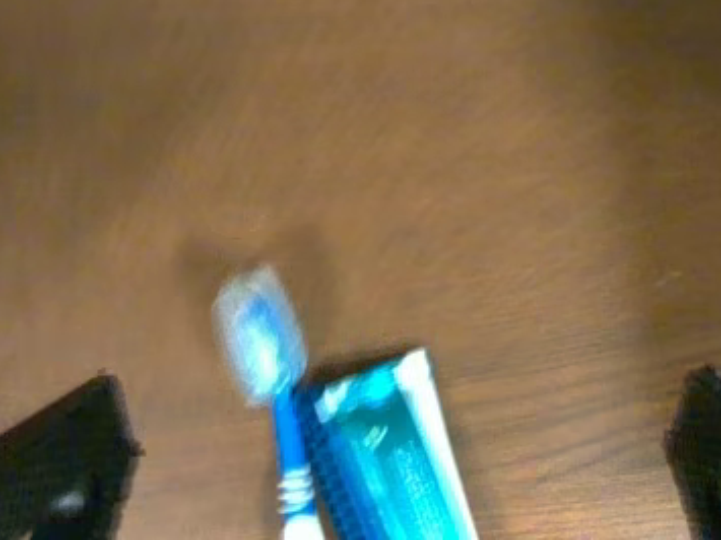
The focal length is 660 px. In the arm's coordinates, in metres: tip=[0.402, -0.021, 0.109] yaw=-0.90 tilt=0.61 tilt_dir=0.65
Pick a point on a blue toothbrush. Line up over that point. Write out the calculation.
Blue toothbrush: pixel (258, 329)
Where the gripper would land: (397, 338)
Error right in the picture ≈ -0.040 m
Error up in the picture ≈ 0.004 m
Picture right, in the arm's axes = (cos(yaw), sin(yaw)) = (cos(-0.90), sin(-0.90)) = (0.622, -0.783)
Picture up, in the arm's axes = (-sin(yaw), cos(yaw)) = (0.783, 0.622)
Move = error right × picture right + error up × picture up = -0.040 × (0.622, -0.783) + 0.004 × (0.783, 0.622) = (-0.022, 0.034) m
New position = tip + move = (0.402, -0.021) + (-0.022, 0.034) = (0.380, 0.013) m
Length of the move = √((-0.022)² + 0.034²) = 0.040 m
Already lined up (within 0.02 m)? 0.040 ≥ 0.02, so no
